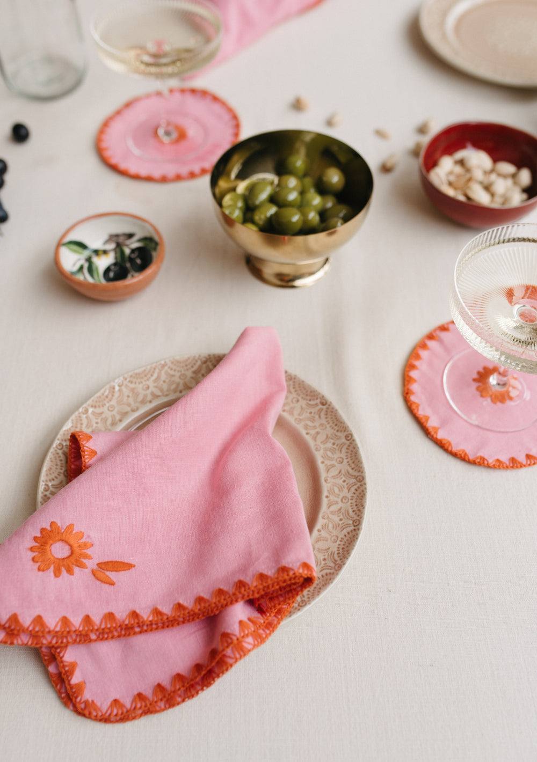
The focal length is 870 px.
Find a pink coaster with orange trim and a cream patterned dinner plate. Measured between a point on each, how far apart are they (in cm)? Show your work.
Pink coaster with orange trim: pixel (176, 154), depth ≈ 82.1 cm
Cream patterned dinner plate: pixel (294, 432), depth ≈ 61.5 cm
Difference in the image plane ≈ 27.3 cm
Depth difference = 82.1 - 61.5 = 20.6 cm
Total distance = √(difference in the image plane² + depth difference²) = √(27.3² + 20.6²) = 34.2 cm
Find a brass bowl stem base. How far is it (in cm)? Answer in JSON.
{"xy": [288, 271], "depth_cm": 71.2}
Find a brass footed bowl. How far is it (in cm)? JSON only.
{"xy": [291, 248], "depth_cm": 65.7}
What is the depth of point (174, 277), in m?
0.732
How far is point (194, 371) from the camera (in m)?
0.642
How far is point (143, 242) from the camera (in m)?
0.718
